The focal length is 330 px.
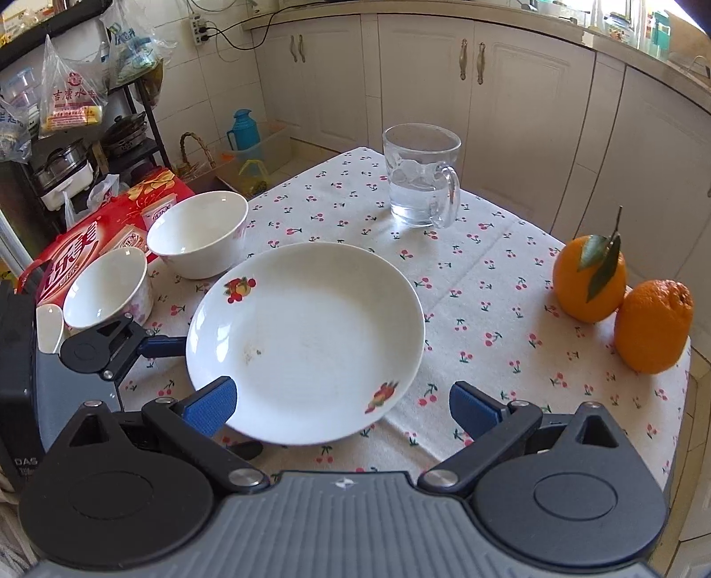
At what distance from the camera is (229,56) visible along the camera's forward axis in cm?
127.0

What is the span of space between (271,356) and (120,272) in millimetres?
201

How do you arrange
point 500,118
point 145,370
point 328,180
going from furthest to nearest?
point 500,118, point 328,180, point 145,370

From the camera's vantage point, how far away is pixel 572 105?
0.620 m

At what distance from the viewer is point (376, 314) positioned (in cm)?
27.1

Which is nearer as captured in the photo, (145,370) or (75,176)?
(145,370)

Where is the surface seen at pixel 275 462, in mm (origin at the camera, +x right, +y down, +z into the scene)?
(-48, 108, 208)

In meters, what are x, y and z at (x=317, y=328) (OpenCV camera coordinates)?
(-0.023, 0.020, 0.277)

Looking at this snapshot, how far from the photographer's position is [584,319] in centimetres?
24.3

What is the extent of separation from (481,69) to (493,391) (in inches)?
38.61

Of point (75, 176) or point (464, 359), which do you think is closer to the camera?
point (464, 359)

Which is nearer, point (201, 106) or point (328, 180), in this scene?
point (328, 180)

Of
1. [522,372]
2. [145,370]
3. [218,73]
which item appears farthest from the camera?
[218,73]

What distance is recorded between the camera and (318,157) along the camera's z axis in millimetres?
1582

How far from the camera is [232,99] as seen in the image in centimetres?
145.5

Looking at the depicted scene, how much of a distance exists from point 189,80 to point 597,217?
1.816m

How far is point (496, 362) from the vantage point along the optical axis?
24.4 centimetres

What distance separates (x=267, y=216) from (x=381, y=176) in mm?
164

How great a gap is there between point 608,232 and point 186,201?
1082mm

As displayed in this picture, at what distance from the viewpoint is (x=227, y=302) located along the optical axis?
27.5 cm

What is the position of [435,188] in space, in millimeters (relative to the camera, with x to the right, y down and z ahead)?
(90, -116, 307)

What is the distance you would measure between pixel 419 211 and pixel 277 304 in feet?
0.576

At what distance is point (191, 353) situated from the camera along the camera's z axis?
22.8 centimetres
